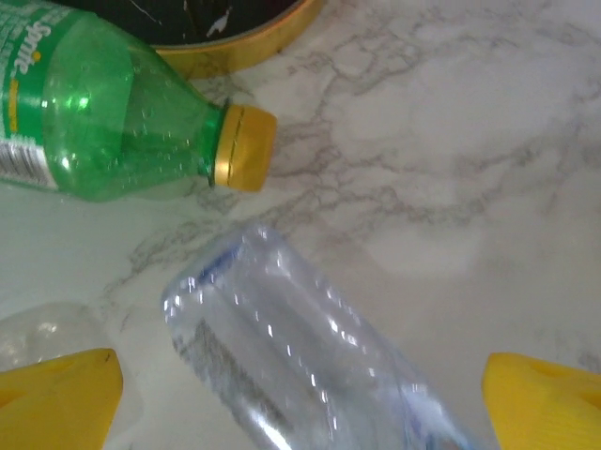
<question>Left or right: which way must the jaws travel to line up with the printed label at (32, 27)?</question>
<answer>left</answer>
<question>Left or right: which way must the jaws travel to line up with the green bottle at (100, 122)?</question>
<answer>left</answer>
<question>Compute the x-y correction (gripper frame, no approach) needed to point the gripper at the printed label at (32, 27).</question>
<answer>left 0.074m, up 0.080m</answer>
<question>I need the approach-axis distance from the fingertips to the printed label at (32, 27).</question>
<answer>0.043m</answer>
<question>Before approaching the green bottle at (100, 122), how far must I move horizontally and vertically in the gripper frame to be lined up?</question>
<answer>left 0.059m, up 0.055m</answer>
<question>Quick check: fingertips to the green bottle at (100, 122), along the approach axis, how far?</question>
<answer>0.040m</answer>
